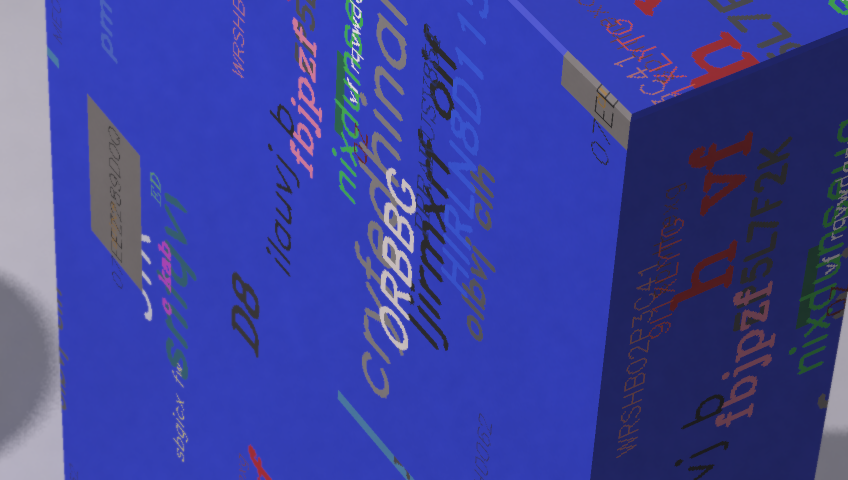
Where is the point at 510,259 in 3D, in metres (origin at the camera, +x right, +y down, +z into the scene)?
(0.015, 0.003, 0.614)

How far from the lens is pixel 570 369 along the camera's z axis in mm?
609

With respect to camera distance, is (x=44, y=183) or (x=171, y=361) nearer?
(x=171, y=361)

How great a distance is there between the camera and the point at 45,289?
936mm

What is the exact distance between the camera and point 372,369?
68.4 cm

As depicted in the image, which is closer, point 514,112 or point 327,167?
point 514,112

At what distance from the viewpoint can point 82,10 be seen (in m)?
0.75

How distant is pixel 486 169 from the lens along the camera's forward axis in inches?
24.01

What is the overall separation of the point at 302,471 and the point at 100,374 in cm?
10.5

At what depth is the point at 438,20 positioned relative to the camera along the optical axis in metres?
0.61

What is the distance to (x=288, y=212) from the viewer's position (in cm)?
69.3

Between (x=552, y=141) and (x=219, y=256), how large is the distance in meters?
0.16

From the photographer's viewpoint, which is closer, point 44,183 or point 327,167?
point 327,167

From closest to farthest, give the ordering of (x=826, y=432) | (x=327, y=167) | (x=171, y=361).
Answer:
1. (x=327, y=167)
2. (x=171, y=361)
3. (x=826, y=432)

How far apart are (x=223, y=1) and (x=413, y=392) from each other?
0.285 ft

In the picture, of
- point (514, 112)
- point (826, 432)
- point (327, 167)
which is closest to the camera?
point (514, 112)

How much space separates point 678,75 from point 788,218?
4.7cm

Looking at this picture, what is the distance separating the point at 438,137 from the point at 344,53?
3.2 centimetres

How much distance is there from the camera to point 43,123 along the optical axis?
3.236 feet

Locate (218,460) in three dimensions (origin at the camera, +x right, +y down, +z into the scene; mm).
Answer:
(-46, 50, 776)

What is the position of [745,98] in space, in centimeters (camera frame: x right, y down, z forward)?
(5.4, -2.4, 57.3)

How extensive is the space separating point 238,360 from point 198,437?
44 mm

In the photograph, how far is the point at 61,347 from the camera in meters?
0.84
